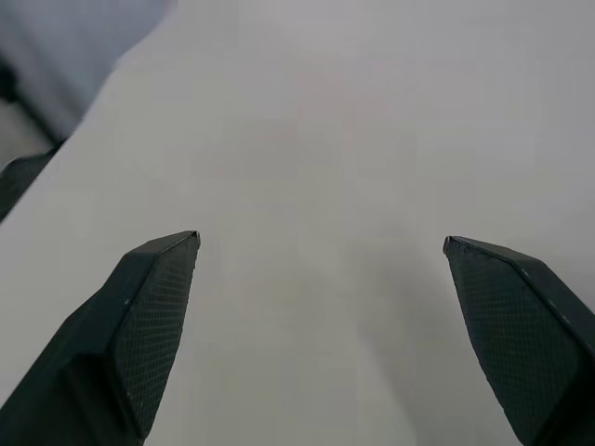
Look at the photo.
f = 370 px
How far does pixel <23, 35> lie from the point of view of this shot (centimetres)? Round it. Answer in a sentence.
Pixel <23, 35> sits about 83 centimetres away.
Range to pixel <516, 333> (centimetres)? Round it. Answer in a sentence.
It's roughly 7 centimetres from the lens.
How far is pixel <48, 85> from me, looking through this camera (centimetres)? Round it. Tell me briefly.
Approximately 83 centimetres.
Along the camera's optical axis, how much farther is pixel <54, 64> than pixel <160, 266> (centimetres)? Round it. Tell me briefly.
79 centimetres, approximately.
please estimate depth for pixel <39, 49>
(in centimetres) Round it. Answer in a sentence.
Its depth is about 84 centimetres.
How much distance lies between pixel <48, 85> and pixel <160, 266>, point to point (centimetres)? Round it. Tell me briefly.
Around 99 centimetres.
